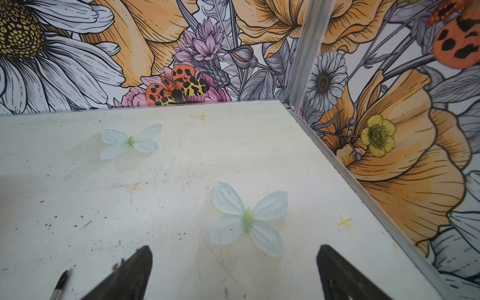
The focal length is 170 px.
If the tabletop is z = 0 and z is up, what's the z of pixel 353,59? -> 4.4 inches
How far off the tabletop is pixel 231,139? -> 0.0 inches
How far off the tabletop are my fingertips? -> 3.8 inches
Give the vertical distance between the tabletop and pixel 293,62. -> 2.6 inches
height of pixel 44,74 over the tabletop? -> 2.1 inches
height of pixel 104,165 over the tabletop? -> 0.0 inches
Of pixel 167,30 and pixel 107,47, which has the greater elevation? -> pixel 167,30
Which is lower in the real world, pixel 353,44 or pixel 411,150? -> pixel 411,150
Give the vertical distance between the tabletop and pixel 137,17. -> 5.6 inches
